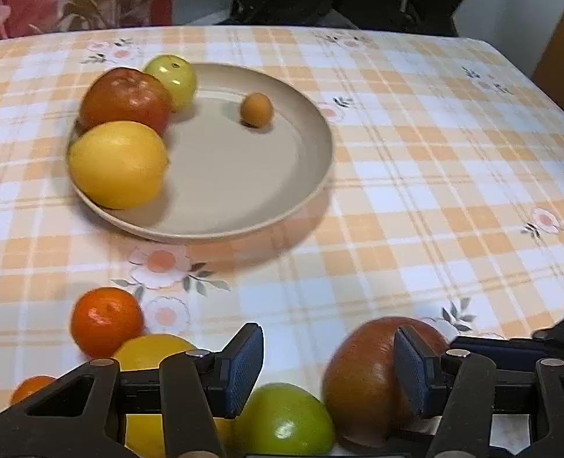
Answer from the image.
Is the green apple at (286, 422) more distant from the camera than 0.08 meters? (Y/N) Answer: Y
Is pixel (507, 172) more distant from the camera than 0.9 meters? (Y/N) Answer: N
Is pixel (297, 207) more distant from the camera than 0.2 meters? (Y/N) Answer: Y
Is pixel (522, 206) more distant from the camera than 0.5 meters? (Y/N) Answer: N
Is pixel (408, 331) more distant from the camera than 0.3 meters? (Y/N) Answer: N
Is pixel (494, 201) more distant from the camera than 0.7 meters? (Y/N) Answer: N
